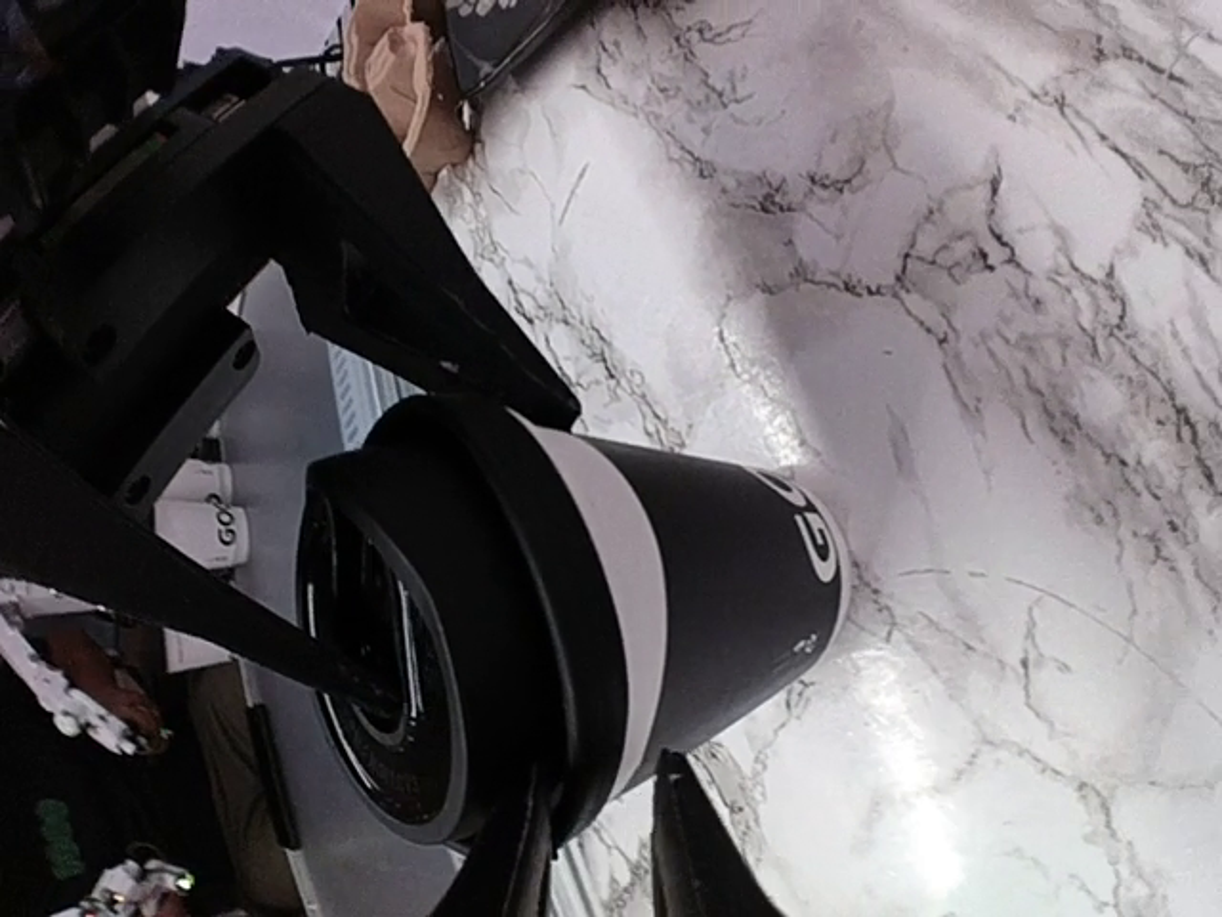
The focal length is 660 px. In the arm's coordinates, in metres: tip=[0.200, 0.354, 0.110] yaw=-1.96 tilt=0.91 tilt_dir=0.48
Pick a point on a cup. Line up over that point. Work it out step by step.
Cup: at (736, 574)
Going straight down, the gripper lands at: (602, 787)
Offset right in the picture ≈ 0.002 m
Offset up in the picture ≈ 0.031 m
Picture right, in the arm's axes = (cos(yaw), sin(yaw)) = (cos(-1.96), sin(-1.96)) = (-0.379, -0.925)
Picture up, in the arm's axes = (-sin(yaw), cos(yaw)) = (0.925, -0.379)
Move = offset right * picture right + offset up * picture up = 0.002 * (-0.379, -0.925) + 0.031 * (0.925, -0.379) = (0.028, -0.014) m
New position = tip + move = (0.200, 0.354) + (0.028, -0.014) = (0.228, 0.340) m
Distance to move = sqrt(0.028^2 + (-0.014)^2) = 0.031 m
Lined up already (within 0.02 m)? 0.031 >= 0.02, so no
